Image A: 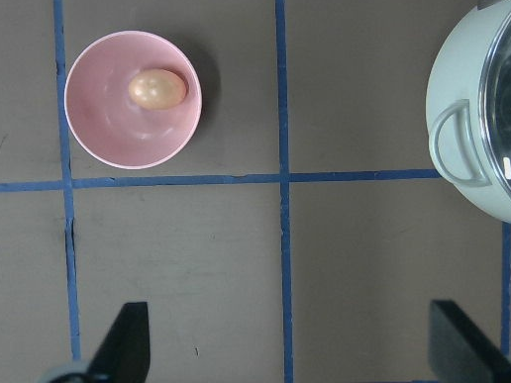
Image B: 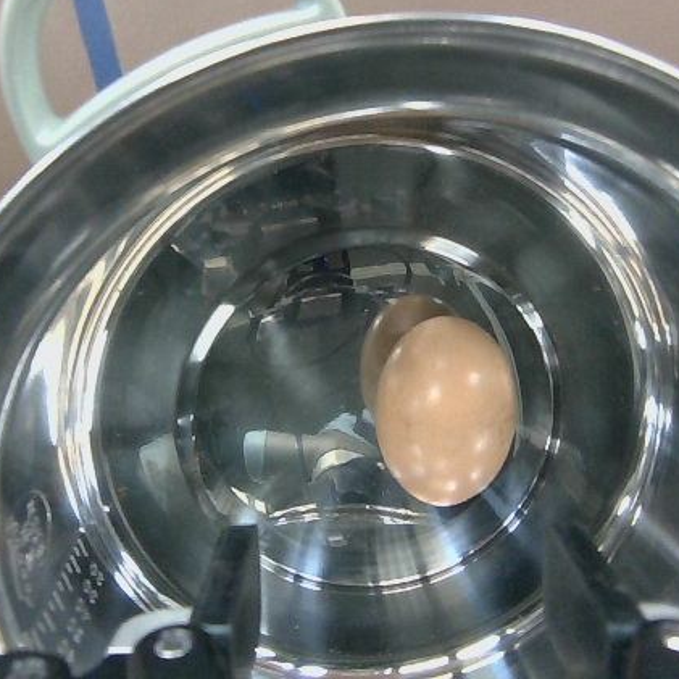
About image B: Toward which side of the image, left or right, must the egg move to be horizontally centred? left
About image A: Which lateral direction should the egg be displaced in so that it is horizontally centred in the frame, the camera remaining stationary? right
